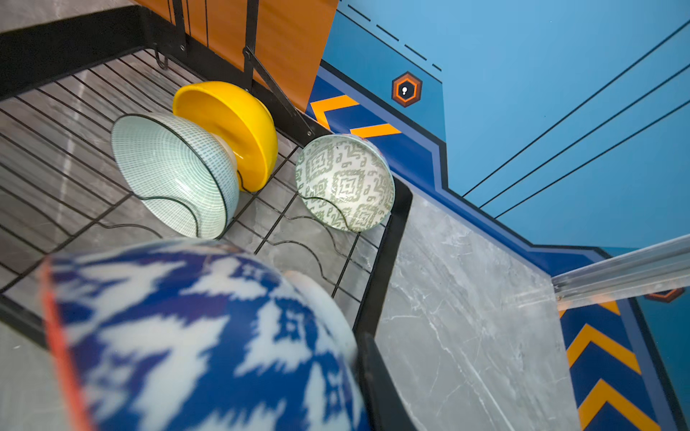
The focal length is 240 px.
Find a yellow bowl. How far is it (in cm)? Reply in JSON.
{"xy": [250, 120], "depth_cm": 21.6}
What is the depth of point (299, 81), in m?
0.413
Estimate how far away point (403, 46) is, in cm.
32.5
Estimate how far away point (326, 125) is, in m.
0.449
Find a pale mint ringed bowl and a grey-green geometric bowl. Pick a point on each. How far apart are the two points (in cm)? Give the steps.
Pale mint ringed bowl: at (173, 162), depth ≈ 24.3 cm
Grey-green geometric bowl: at (343, 174), depth ≈ 32.0 cm
Offset across the image ≈ 17.3 cm
Depth offset = 32.0 - 24.3 = 7.7 cm
Total distance = √(offset across the image² + depth offset²) = √(17.3² + 7.7²) = 18.9 cm
